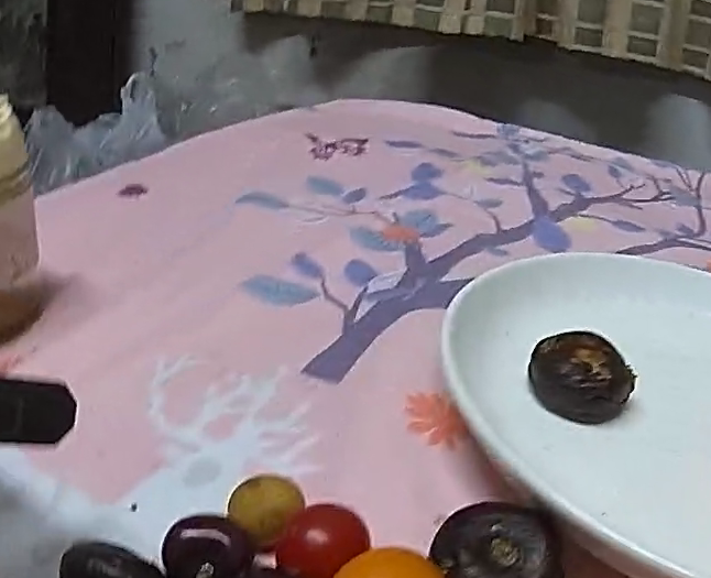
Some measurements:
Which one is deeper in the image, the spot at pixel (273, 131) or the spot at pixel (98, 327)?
spot at pixel (273, 131)
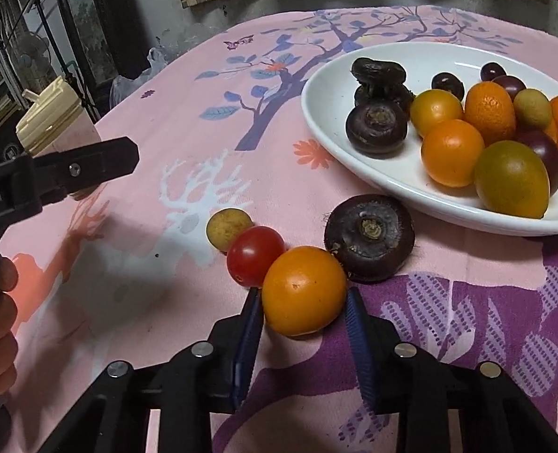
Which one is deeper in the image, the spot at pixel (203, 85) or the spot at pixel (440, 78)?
spot at pixel (203, 85)
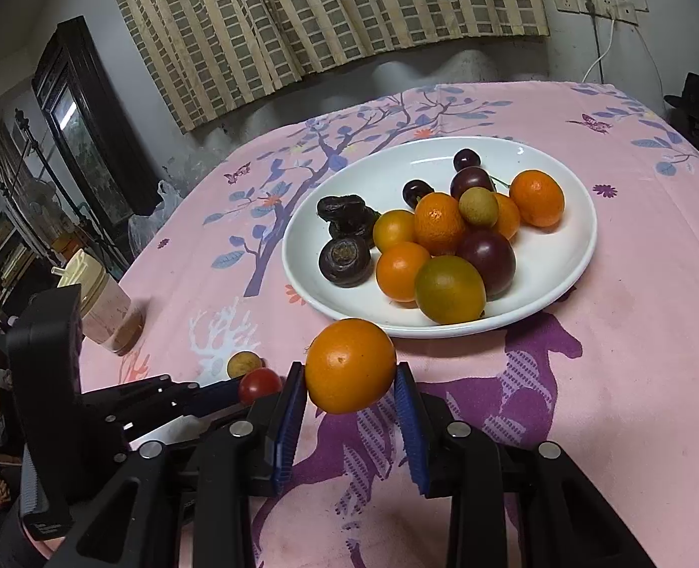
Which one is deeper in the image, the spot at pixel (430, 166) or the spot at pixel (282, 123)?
spot at pixel (282, 123)
